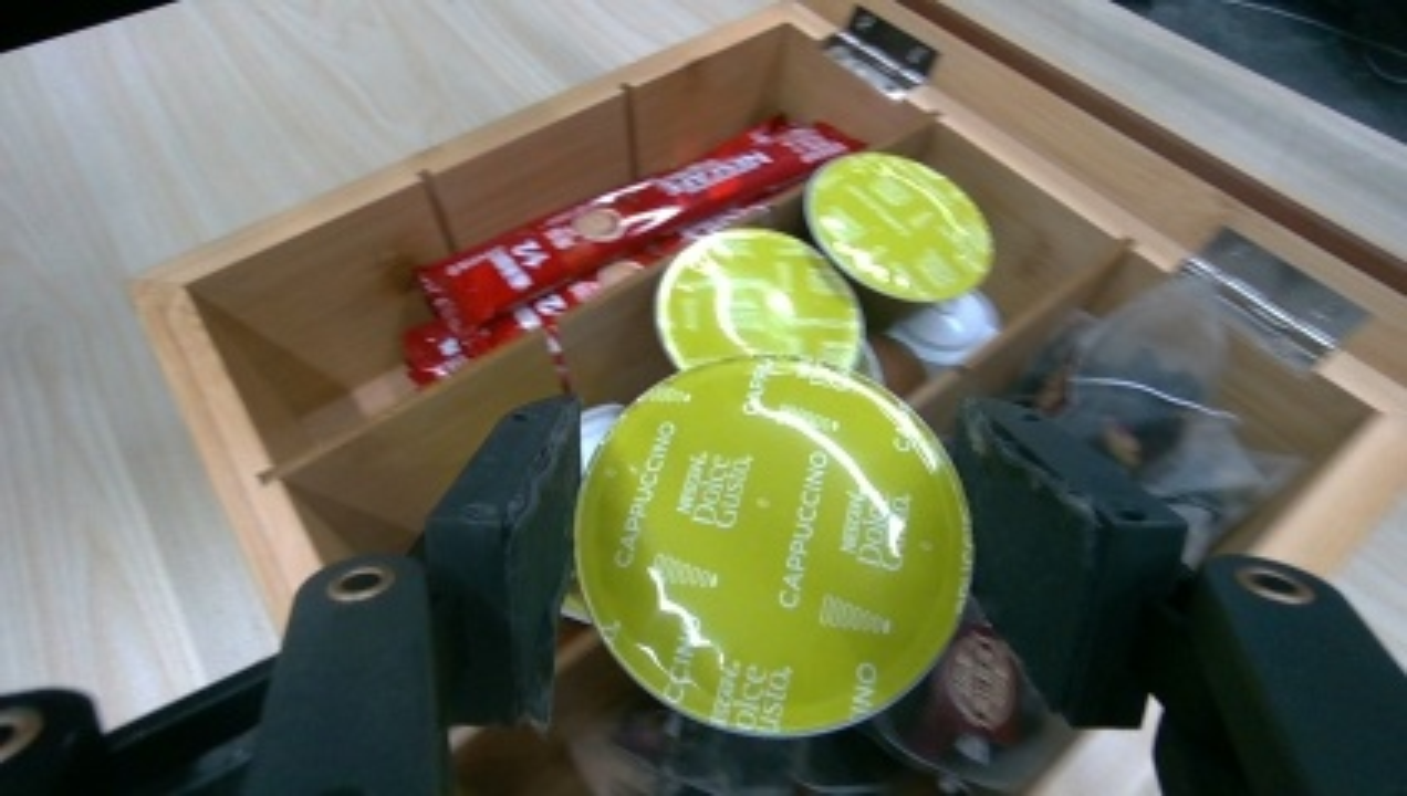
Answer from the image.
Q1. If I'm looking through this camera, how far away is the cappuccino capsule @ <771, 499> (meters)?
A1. The cappuccino capsule @ <771, 499> sits about 0.081 m away.

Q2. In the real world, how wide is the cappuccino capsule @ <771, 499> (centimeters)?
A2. 4.3 cm

